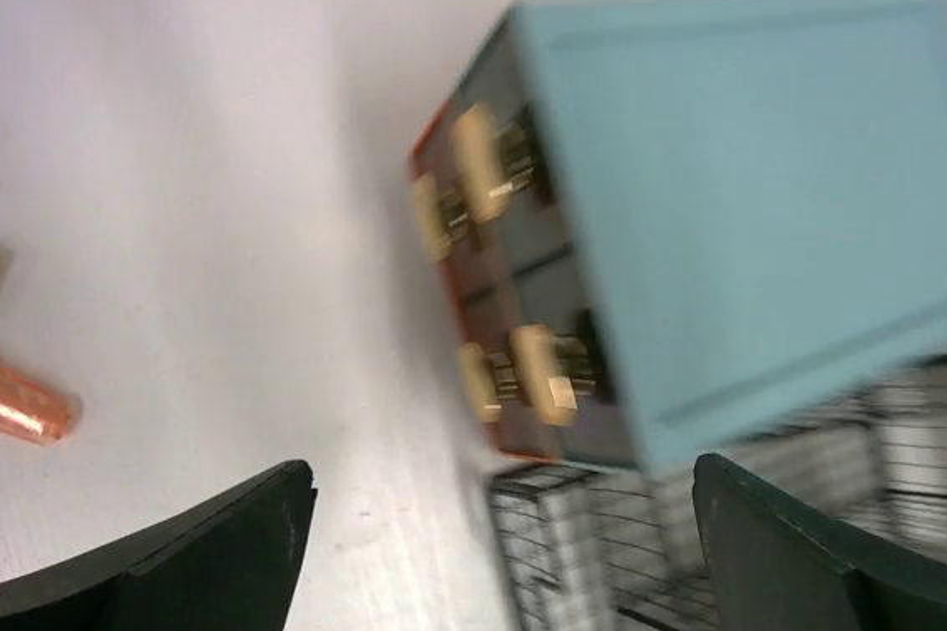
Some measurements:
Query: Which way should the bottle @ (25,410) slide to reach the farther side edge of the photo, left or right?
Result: Right.
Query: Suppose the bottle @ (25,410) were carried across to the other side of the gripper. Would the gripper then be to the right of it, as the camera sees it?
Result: No.
